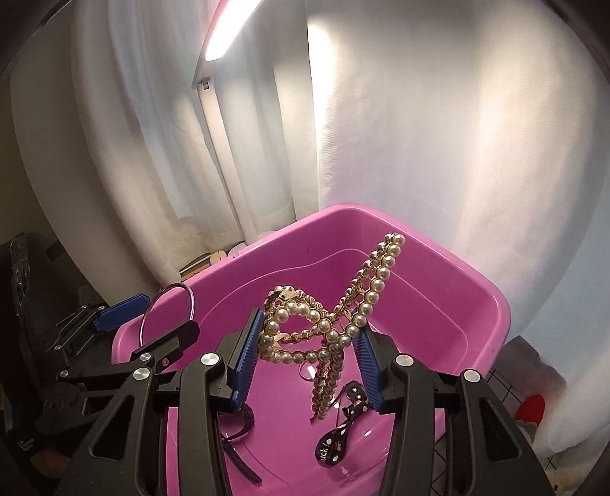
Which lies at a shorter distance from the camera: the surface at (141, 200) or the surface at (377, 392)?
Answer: The surface at (377, 392), I think.
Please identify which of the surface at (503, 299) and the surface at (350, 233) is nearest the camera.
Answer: The surface at (503, 299), it seems.
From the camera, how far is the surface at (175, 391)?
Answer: The camera is 62 millimeters from the surface at (175, 391).
